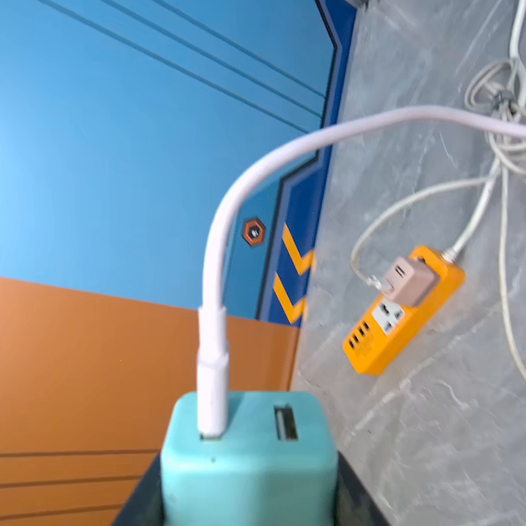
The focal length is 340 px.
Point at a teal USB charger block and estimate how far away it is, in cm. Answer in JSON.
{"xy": [246, 485], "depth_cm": 7.4}
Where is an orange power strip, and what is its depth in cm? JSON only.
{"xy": [390, 323], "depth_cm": 39.1}
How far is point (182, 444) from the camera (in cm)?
7.7
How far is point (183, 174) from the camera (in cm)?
51.0
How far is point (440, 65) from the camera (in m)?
0.43
